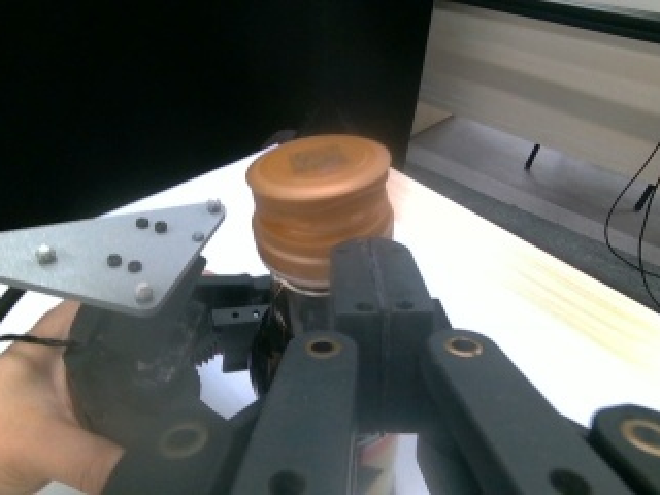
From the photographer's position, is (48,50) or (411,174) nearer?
(48,50)

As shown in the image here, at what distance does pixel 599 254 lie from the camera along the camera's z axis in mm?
1458

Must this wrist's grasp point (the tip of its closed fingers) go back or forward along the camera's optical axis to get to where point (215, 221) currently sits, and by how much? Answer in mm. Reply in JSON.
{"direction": "forward", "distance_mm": 52}

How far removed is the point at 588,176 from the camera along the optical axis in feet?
5.723

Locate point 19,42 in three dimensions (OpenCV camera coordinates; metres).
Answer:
(-0.522, -0.346, 0.745)

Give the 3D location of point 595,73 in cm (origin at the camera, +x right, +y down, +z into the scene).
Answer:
(73.1, -48.1, 123.2)

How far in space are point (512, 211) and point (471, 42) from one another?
1.989 ft

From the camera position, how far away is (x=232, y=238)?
0.473 m

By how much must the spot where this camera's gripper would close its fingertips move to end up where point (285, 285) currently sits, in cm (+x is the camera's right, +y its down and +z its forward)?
(-2.2, 0.6, 3.0)

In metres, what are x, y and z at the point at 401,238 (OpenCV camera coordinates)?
(0.078, -0.010, 0.491)

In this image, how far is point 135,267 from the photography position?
0.139 meters

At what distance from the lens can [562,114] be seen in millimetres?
1356

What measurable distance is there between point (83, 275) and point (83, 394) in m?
0.059

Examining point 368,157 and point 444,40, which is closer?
point 368,157

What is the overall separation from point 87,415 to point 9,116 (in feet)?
2.791

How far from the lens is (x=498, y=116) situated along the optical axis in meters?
1.510

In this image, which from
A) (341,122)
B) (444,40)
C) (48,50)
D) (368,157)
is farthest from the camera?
(444,40)

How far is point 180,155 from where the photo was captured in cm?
105.9

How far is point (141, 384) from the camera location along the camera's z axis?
16.2 cm

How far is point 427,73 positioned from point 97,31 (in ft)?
3.747

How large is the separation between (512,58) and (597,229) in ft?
2.100

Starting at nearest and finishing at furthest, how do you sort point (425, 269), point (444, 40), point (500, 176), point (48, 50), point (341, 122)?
point (425, 269) < point (48, 50) < point (341, 122) < point (444, 40) < point (500, 176)

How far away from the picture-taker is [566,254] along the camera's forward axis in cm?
146.4

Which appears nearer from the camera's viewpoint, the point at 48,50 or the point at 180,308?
the point at 180,308

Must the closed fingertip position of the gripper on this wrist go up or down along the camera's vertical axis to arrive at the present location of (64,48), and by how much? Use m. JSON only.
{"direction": "up", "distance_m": 0.361}

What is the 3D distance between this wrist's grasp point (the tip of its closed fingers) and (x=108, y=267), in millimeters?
80

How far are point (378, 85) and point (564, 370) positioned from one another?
110.2 cm
